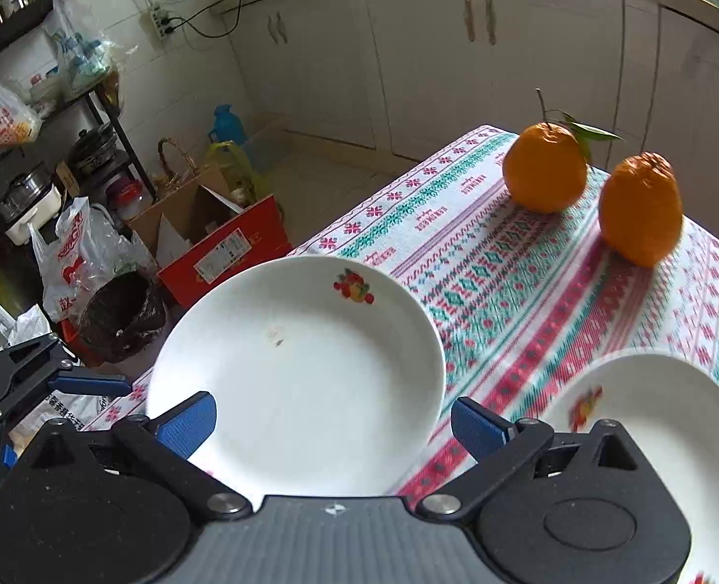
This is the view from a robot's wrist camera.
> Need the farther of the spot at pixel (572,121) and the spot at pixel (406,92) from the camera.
the spot at pixel (406,92)
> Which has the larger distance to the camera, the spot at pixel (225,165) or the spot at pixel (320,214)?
The more distant is the spot at pixel (320,214).
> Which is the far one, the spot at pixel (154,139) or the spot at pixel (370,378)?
It's the spot at pixel (154,139).
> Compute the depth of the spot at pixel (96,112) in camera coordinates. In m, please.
It's about 1.063 m away.
